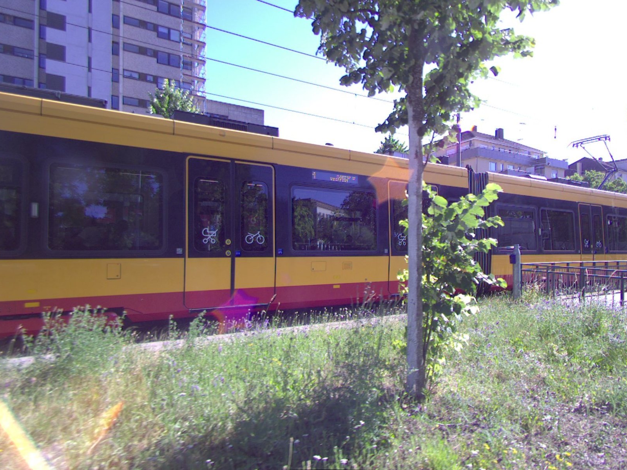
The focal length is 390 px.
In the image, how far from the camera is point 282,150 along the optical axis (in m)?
7.09

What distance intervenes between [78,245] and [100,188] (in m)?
0.82

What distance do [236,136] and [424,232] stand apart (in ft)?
13.9

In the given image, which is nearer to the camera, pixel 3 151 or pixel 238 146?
pixel 3 151

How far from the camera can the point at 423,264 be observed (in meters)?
3.53

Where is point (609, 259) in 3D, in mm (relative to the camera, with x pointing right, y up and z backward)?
(10253, -820, -12907)

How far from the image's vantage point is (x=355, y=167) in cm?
782

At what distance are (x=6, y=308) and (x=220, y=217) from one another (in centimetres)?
298

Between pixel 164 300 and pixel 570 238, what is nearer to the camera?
pixel 164 300

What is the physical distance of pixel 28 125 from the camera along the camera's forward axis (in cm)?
528

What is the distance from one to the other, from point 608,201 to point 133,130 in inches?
592

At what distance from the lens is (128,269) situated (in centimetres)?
577

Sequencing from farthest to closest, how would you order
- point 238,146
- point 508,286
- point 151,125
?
point 508,286
point 238,146
point 151,125

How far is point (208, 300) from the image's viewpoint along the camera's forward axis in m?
6.31

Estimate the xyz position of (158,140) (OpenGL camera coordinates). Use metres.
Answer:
(-2.38, 1.40, -6.05)

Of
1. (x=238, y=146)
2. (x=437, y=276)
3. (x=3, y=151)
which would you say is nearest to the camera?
(x=437, y=276)

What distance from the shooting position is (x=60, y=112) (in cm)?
546

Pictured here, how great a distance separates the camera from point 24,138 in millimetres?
5260

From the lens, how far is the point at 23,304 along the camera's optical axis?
523 cm

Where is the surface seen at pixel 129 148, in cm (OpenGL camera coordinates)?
(-271, 123, -583)

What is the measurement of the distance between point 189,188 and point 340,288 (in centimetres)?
358

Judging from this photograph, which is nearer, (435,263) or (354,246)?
(435,263)

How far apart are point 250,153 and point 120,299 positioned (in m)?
3.01
